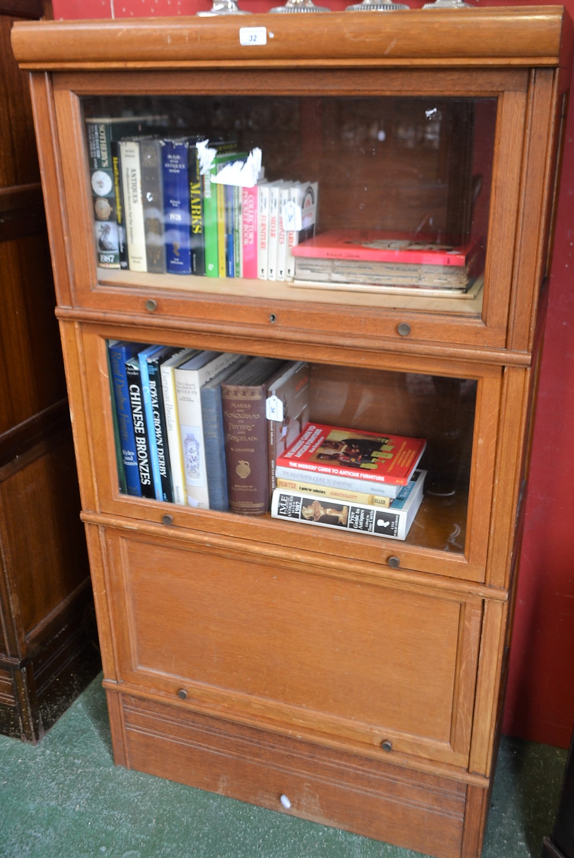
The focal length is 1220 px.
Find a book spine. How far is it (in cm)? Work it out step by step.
Position in the image: (149, 425)
Opposite edges: (141, 355), (158, 499)
Span in pixels = sqrt((158 - 141)^2 + (499 - 355)^2) = 145 px
Actual span: about 26.8 cm
Depth = focal length * actual span / span in pixels = 1220 * 26.8 / 145 = 225.5 cm
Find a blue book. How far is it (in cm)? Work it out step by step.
Position in the image: (125, 411)
Opposite edges: (119, 342), (136, 497)
Span in pixels = sqrt((136 - 119)^2 + (497 - 342)^2) = 156 px
Actual span: about 28.6 cm
Depth = focal length * actual span / span in pixels = 1220 * 28.6 / 156 = 223.7 cm
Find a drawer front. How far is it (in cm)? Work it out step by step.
Position in the image: (298, 646)
Opposite edges: (115, 597), (473, 692)
Span in pixels = sqrt((473 - 115)^2 + (692 - 597)^2) = 370 px
Actual span: about 68.7 cm
Depth = focal length * actual span / span in pixels = 1220 * 68.7 / 370 = 226.5 cm
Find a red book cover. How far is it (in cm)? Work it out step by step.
Position in the image: (381, 248)
Opposite edges: (297, 245), (471, 253)
Span in pixels = sqrt((471 - 297)^2 + (253 - 245)^2) = 174 px
Actual span: about 28.8 cm
Depth = focal length * actual span / span in pixels = 1220 * 28.8 / 174 = 201.9 cm
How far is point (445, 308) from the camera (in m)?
1.956
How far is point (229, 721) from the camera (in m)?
2.380
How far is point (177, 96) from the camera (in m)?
2.008
